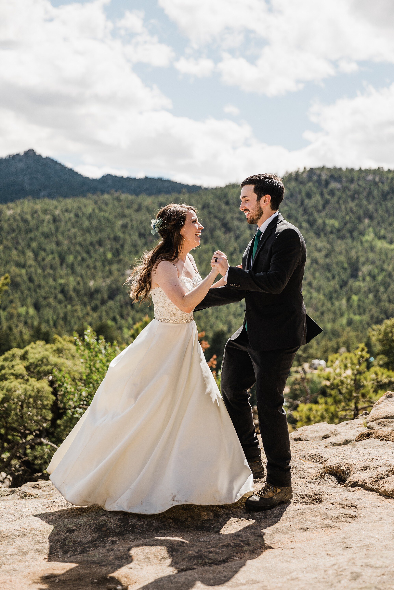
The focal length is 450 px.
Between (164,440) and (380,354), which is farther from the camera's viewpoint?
(380,354)

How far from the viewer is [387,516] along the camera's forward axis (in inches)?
124

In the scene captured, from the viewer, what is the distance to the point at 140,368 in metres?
3.76

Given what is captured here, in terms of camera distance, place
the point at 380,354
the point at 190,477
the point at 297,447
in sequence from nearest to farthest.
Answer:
the point at 190,477 < the point at 297,447 < the point at 380,354

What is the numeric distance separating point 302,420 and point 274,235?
12.1m

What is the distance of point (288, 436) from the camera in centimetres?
366

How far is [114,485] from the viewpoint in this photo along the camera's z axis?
11.4 ft

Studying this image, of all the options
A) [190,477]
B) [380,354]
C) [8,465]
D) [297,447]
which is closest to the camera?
[190,477]

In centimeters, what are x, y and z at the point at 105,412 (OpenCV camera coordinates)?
(-78, 100, 382)

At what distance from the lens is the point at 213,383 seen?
12.7ft

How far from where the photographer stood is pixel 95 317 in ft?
253

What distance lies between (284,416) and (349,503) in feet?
2.59

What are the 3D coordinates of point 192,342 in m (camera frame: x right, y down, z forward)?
(-0.04, 0.41, 3.89)

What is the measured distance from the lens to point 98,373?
12953 millimetres

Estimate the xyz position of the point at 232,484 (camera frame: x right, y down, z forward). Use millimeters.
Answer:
(279, 1490, 3527)

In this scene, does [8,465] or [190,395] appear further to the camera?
[8,465]

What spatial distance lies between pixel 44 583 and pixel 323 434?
13.1ft

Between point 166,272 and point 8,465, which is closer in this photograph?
point 166,272

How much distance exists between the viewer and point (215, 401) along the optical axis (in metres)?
3.75

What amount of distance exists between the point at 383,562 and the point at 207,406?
1743mm

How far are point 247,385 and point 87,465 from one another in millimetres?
1505

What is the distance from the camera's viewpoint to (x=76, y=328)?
1716 inches

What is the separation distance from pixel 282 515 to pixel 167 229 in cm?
251
